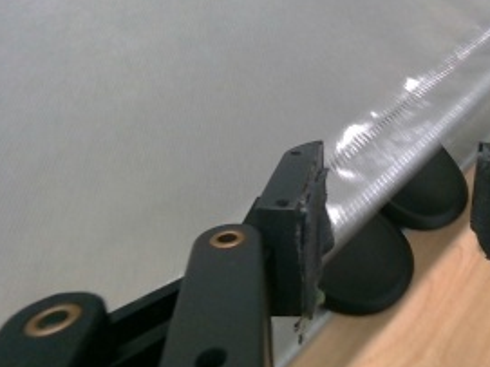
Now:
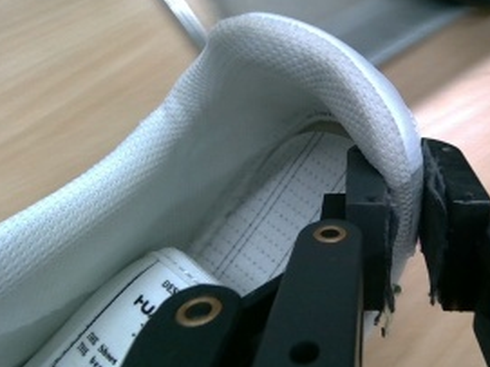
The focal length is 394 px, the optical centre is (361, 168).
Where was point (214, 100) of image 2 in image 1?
out of view
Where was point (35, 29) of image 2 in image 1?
out of view
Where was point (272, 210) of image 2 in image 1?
out of view
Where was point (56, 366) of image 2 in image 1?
out of view
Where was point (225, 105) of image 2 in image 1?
out of view
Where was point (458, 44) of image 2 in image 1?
[341, 332]
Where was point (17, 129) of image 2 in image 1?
out of view
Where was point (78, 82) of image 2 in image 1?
out of view
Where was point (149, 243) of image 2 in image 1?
out of view
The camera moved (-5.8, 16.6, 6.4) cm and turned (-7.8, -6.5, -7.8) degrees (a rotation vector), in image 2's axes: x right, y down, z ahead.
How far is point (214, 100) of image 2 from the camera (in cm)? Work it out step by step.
In image 1: out of view, so can't triangulate
Depth ≈ 12.0 cm
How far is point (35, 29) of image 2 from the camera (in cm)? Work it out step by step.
In image 1: out of view, so can't triangulate
Depth ≈ 23.7 cm
